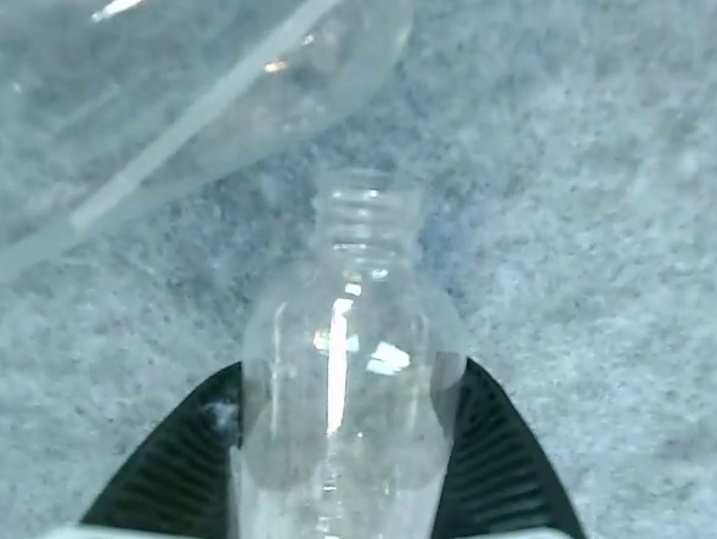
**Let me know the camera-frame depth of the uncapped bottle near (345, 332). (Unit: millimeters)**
approximately 111 millimeters

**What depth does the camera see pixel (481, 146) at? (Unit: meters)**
approximately 0.103 meters

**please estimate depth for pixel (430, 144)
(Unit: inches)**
approximately 4.1 inches

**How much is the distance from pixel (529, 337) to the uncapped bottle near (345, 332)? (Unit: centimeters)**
approximately 4.1 centimeters

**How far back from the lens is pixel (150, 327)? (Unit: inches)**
approximately 5.0 inches

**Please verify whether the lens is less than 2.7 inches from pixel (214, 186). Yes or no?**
no

